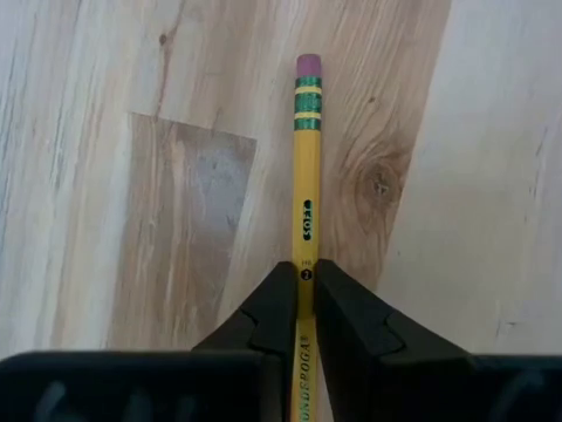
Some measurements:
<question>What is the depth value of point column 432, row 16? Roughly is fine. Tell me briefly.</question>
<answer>Maybe 10 centimetres.</answer>
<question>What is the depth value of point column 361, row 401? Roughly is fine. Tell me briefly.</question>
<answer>Maybe 6 centimetres.</answer>
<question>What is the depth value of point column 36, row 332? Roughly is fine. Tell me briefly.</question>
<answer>Maybe 12 centimetres.</answer>
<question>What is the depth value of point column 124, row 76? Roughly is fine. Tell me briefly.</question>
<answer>Maybe 11 centimetres.</answer>
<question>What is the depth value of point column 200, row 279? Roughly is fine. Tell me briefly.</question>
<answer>Maybe 11 centimetres.</answer>
